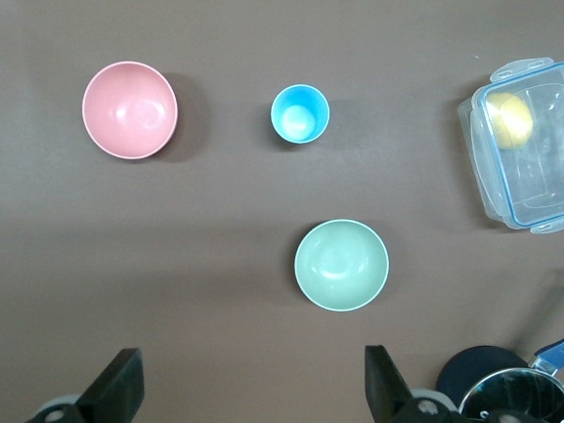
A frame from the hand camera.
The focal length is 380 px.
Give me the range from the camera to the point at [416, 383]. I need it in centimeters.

61.2 cm

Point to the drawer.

I can't find the drawer in this picture.

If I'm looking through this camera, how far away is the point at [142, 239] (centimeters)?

59.6 cm

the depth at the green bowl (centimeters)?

59.4 cm

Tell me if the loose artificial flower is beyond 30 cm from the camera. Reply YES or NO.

I can't answer that: there isn't a loose artificial flower in the photo.

